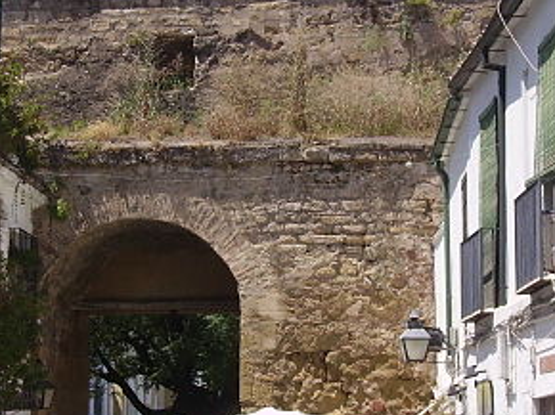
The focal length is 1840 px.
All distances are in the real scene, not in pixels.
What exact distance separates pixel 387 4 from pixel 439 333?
7452mm

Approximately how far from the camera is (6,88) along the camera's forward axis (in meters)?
20.7

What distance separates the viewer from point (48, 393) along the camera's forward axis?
22208mm

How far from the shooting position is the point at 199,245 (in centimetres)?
2595

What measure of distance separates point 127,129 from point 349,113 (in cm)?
294

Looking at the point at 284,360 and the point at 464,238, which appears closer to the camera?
the point at 464,238

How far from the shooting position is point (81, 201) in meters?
23.0

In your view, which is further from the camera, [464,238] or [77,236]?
[77,236]

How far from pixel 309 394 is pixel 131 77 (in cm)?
575

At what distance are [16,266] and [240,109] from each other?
4.54 meters

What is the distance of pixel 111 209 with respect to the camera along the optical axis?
905 inches

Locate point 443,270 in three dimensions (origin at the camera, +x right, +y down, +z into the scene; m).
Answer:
(1.93, 0.74, 21.51)

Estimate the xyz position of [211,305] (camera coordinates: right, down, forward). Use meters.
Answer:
(-0.93, 1.37, 25.86)

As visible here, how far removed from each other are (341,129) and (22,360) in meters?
6.19

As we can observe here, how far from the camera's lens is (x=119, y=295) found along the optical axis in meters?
25.9

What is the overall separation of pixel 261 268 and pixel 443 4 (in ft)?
17.9

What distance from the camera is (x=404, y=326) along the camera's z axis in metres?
22.6

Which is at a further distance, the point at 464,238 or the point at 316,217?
the point at 316,217

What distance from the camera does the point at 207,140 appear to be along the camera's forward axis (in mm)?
23212

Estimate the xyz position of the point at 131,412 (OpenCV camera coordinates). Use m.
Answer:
(-4.67, 6.53, 58.84)

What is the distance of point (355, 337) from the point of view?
22700 mm
